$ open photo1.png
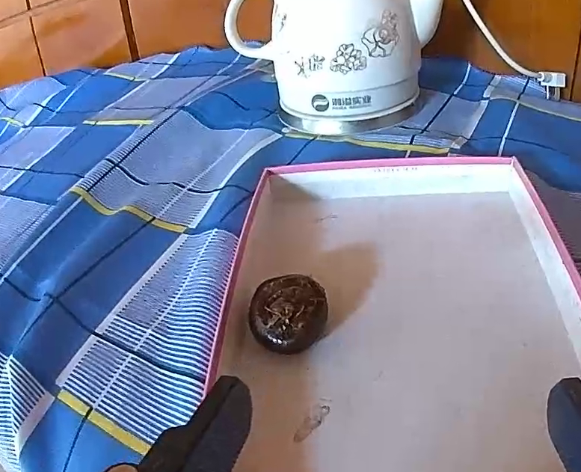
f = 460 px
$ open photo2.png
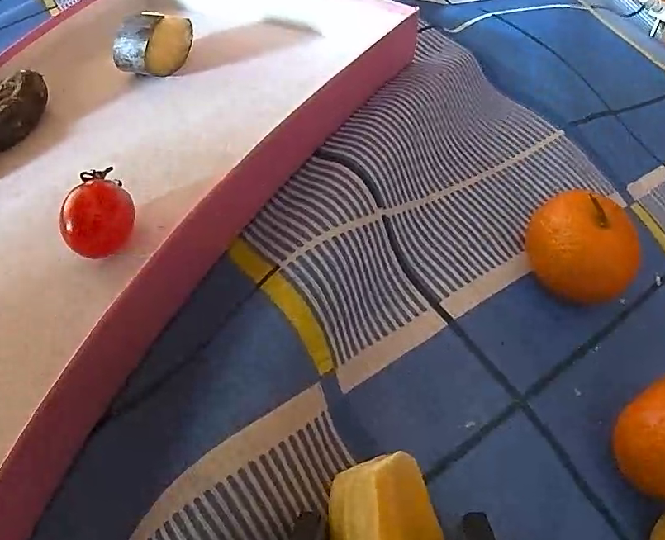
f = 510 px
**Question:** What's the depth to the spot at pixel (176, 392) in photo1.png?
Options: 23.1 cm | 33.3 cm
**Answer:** 23.1 cm

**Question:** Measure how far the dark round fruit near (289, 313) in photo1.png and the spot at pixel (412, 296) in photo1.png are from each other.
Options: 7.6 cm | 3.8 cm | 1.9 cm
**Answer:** 7.6 cm

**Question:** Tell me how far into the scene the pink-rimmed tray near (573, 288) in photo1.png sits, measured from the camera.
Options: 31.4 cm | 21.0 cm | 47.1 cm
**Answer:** 21.0 cm

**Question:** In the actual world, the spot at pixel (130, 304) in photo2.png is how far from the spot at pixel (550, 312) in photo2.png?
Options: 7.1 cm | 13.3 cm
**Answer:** 13.3 cm

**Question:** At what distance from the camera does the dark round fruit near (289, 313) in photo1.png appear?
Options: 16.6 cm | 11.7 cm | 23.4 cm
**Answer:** 23.4 cm

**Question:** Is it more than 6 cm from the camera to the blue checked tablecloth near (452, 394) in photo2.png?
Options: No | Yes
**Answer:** Yes

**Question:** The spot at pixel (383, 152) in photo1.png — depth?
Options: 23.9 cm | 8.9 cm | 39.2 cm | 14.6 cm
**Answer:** 39.2 cm

